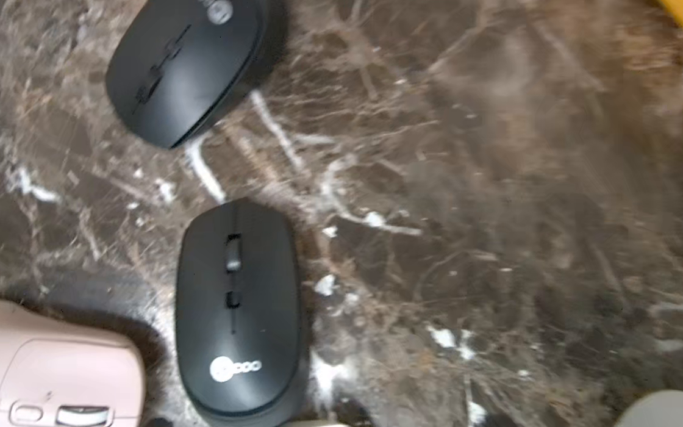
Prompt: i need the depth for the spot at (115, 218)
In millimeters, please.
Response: Approximately 207mm

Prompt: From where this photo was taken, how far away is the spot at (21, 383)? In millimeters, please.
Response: Approximately 167mm

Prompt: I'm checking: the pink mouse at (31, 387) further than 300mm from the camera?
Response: No

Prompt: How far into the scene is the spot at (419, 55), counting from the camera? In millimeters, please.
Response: Approximately 214mm

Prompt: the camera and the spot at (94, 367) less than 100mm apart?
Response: No

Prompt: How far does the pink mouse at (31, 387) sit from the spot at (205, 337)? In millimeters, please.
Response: Approximately 74mm

